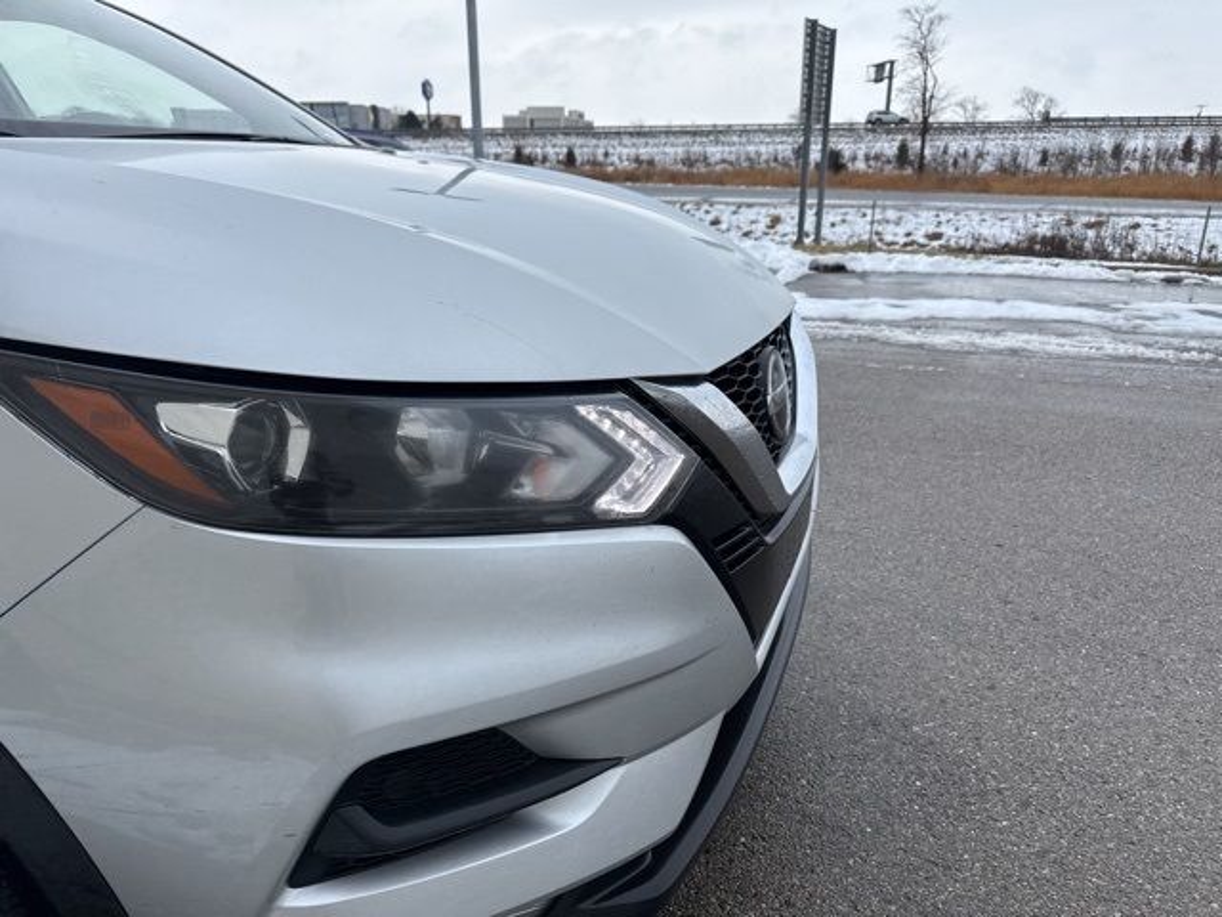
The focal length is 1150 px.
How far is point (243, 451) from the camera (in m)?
1.299
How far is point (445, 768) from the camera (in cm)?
131.7
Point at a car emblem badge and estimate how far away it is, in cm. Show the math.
Location: (778, 392)
Opposite edges: (770, 348), (785, 440)
Size in the image = √((785 - 770)² + (440 - 348)²) = 93 px
Physical size ≈ 11.5 cm
Distance from the camera = focal length × physical size / size in the image = 1150 × 11.5 / 93 = 142.2 cm
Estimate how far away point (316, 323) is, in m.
1.306
